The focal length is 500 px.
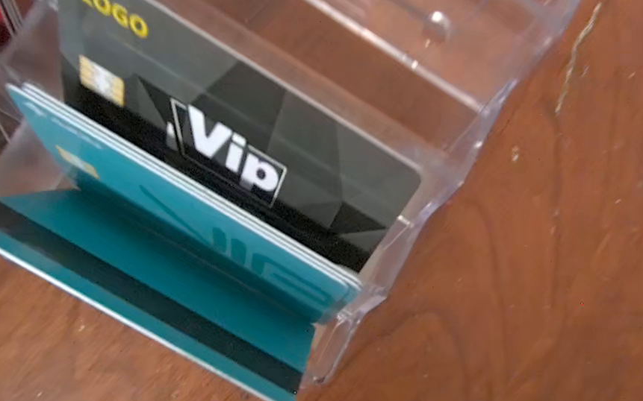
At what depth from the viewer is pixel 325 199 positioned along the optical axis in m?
0.121

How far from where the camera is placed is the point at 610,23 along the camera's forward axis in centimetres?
20.2

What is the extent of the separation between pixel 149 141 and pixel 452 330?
111mm

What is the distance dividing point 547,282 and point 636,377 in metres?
0.048

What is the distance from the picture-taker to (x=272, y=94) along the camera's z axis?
0.354 feet

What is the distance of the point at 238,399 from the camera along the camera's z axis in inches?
6.35

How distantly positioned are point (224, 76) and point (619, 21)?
0.589 feet

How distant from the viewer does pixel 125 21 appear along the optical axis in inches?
4.44

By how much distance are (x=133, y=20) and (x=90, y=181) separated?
54 millimetres

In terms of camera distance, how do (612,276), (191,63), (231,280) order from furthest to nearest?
1. (612,276)
2. (231,280)
3. (191,63)

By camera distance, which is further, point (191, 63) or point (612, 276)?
point (612, 276)

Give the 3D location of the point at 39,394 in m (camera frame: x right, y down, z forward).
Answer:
(-0.081, 0.054, 0.158)

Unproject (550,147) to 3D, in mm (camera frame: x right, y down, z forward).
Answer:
(90, -20, 188)

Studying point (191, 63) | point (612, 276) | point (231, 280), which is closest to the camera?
point (191, 63)

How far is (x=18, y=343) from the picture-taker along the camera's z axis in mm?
161

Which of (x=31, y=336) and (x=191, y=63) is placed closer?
(x=191, y=63)

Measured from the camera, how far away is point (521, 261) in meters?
0.178

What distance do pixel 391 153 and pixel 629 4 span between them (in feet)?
0.560

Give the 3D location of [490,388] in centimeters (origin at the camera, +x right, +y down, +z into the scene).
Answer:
(5.9, 6.2, 16.7)

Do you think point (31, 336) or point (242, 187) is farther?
point (31, 336)

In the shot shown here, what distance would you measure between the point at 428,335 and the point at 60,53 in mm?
129

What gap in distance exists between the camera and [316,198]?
4.82 inches

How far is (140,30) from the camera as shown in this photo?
0.369ft
